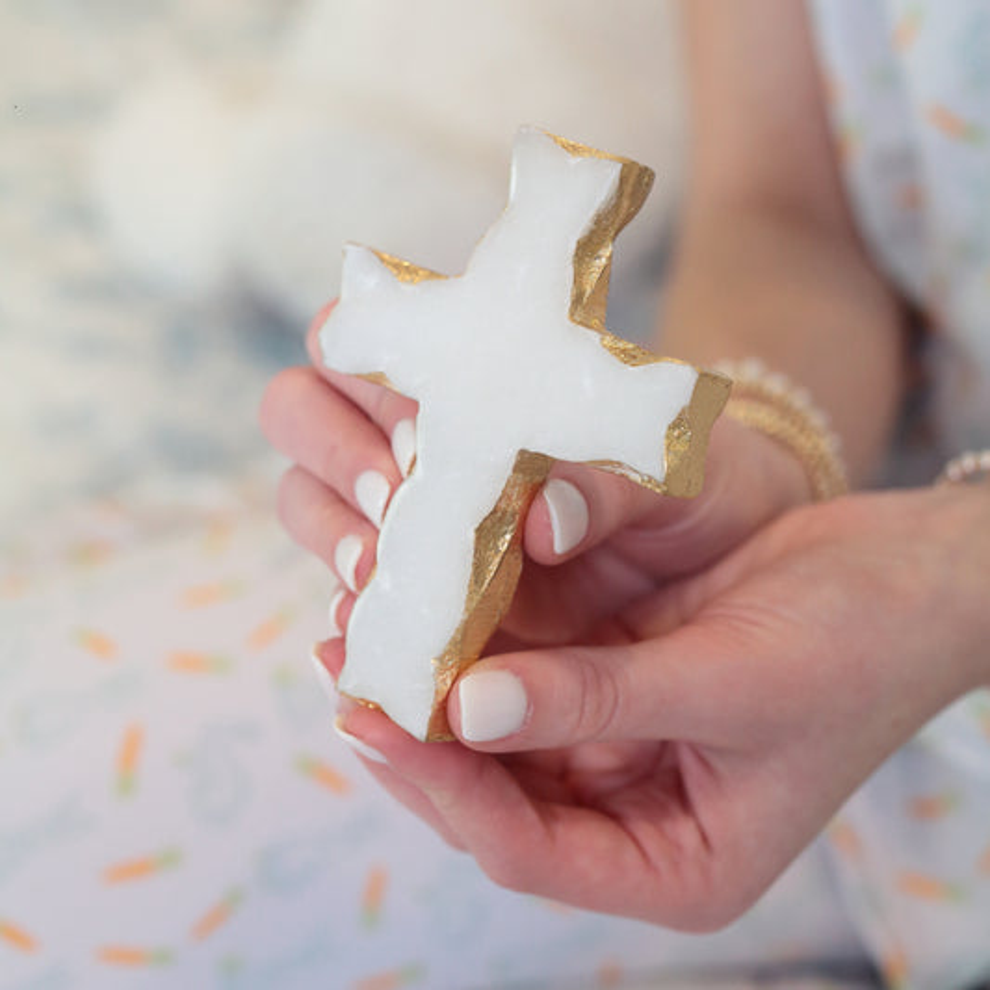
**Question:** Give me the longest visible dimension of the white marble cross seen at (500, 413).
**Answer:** roughly 12.0 cm

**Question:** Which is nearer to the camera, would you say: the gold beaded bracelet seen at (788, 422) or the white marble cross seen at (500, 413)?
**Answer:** the white marble cross

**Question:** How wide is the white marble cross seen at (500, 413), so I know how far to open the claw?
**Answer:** roughly 7.9 cm

